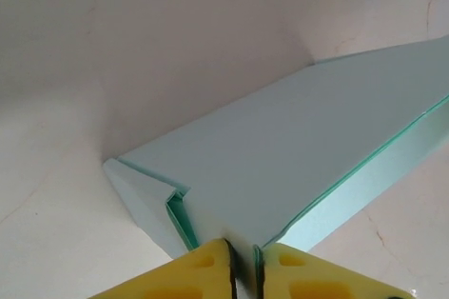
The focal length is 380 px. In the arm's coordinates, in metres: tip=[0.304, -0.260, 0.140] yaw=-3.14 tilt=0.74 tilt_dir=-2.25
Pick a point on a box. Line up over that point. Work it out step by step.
Box: pixel (320, 122)
Spot straight below the gripper: (199, 237)
Offset right in the image ≈ 0.044 m
Offset up in the image ≈ 0.039 m
Image right, in the arm's axes = (cos(yaw), sin(yaw)) = (cos(-3.14), sin(-3.14)) = (-1.000, -0.002)
Image up, in the arm's axes = (-sin(yaw), cos(yaw)) = (0.002, -1.000)
Move = offset right · image right + offset up · image up = 0.044 · (-1.000, -0.002) + 0.039 · (0.002, -1.000) = (-0.044, -0.039) m
New position = tip + move = (0.304, -0.260) + (-0.044, -0.039) = (0.260, -0.299) m
Length of the move = √((-0.044)² + (-0.039)²) = 0.059 m
Lined up before the move (within 0.02 m)? 0.059 ≥ 0.02, so no
